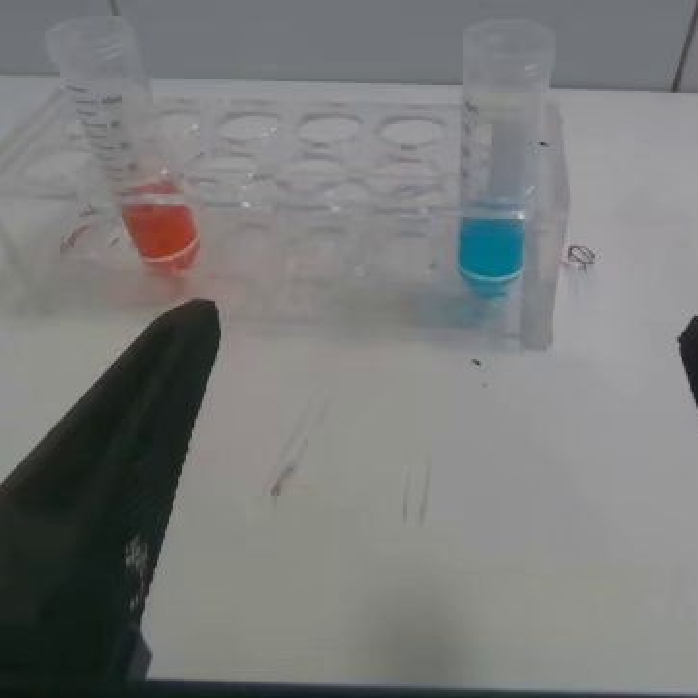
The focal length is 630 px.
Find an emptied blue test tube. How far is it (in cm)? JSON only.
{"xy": [507, 45], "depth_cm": 21.0}
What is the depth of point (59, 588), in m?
0.07
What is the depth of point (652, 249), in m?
0.33
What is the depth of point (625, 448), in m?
0.24
